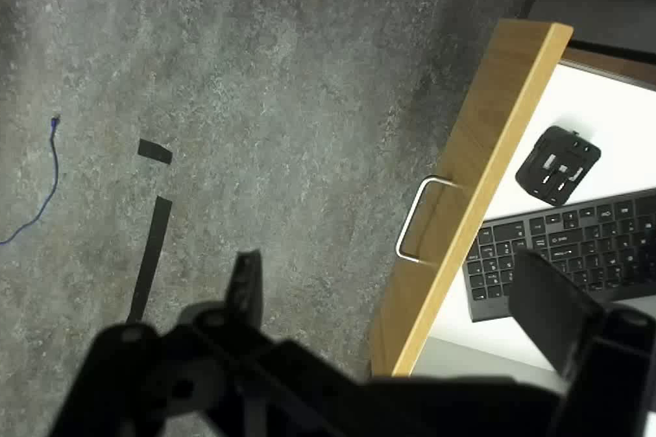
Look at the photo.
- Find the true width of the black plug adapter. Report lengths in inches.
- About 2.3 in
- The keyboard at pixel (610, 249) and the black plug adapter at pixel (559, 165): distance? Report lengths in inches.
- About 5.4 in
